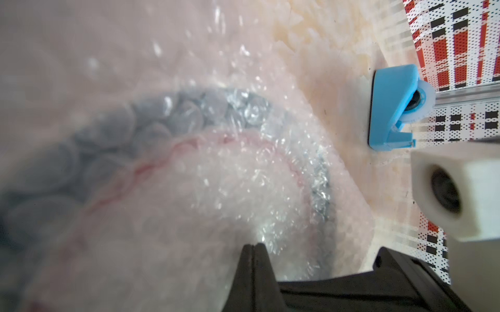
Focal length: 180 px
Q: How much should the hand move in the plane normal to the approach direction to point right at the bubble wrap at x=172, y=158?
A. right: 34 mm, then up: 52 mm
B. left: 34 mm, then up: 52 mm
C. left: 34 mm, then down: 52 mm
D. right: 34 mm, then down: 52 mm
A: B. left: 34 mm, then up: 52 mm
